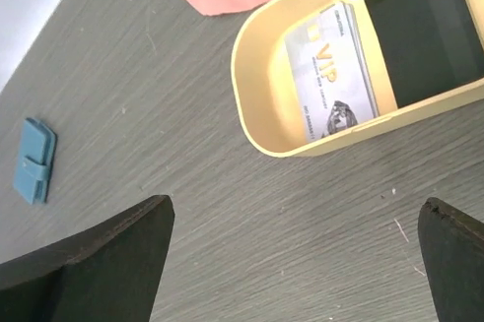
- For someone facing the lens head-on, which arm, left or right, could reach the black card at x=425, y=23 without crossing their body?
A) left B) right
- A)
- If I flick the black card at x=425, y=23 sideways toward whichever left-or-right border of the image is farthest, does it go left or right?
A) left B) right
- A)
